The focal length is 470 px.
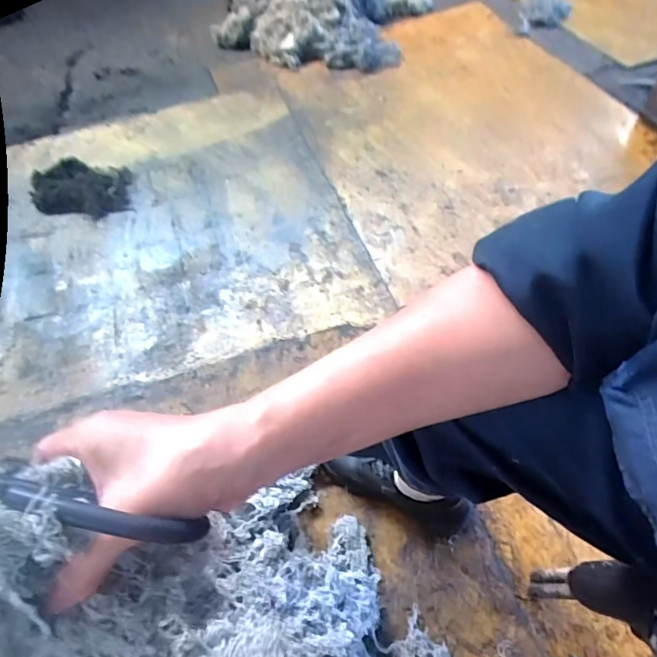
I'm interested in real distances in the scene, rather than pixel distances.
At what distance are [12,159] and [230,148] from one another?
68.9cm

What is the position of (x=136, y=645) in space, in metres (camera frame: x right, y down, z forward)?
(-0.109, 0.180, 0.268)

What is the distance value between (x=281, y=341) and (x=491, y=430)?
64.3cm

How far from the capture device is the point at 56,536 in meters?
0.197

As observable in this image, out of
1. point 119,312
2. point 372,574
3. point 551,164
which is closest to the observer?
point 372,574

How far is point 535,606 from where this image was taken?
2.145 ft

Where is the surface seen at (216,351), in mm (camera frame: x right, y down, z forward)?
(-223, 45, 937)

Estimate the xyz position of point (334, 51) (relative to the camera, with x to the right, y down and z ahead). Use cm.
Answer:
(2.3, -98.3, 166.8)

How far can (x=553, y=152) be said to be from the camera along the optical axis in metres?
1.142

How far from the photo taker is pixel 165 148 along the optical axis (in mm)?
1406

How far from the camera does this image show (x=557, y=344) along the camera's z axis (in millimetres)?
265

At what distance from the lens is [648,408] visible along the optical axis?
23.1 cm

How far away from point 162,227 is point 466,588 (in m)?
1.026

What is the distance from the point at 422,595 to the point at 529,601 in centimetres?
14.8

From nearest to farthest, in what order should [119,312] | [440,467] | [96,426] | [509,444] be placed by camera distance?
[96,426], [509,444], [440,467], [119,312]

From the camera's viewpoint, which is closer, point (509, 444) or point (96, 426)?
point (96, 426)

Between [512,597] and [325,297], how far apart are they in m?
0.613

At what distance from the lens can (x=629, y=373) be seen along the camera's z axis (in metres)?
0.238

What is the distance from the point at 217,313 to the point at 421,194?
558 millimetres

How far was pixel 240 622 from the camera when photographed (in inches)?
19.48

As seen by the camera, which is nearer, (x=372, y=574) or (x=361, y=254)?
(x=372, y=574)

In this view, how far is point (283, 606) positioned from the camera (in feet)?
1.728

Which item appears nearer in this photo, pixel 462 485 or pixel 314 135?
pixel 462 485
